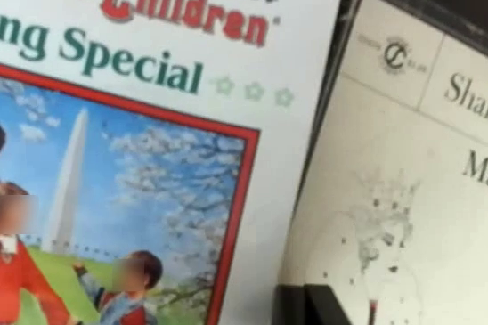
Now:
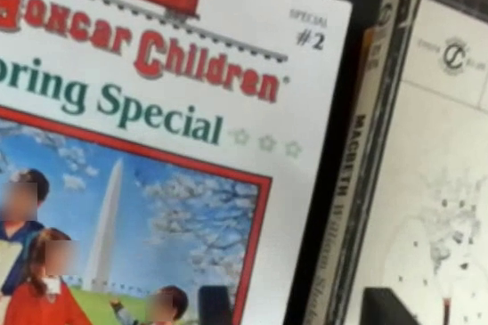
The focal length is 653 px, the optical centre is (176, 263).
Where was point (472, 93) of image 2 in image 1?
[412, 95]
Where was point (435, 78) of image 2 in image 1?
[375, 76]
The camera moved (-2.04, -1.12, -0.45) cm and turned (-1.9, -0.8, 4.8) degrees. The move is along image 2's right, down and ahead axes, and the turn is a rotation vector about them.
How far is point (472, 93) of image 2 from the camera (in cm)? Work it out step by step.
In image 1: (412, 95)
Lens distortion: small
With the camera's turn undone = (412, 95) rotated by (1.9, 0.8, -4.8) degrees = (409, 51)
Parallax in x = 409 - 472 = -63 px
Pixels from centre = 409 - 176 = 233 px
Depth = (focal length * move right - pixels from centre * move ahead) / parallax = (653 * (-2.04) - 233 * (-0.45)) / (-63) = (-1332.12 - (-104.85)) / (-63) = -1227.27 / (-63) = 19.5 cm
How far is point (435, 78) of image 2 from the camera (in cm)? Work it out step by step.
In image 1: (375, 76)
Lens distortion: small
With the camera's turn undone = (375, 76) rotated by (1.9, 0.8, -4.8) degrees = (370, 35)
Parallax in x = 370 - 435 = -65 px
Pixels from centre = 370 - 176 = 194 px
Depth = (focal length * move right - pixels from centre * move ahead) / parallax = (653 * (-2.04) - 194 * (-0.45)) / (-65) = (-1332.12 - (-87.3)) / (-65) = -1244.82 / (-65) = 19.2 cm
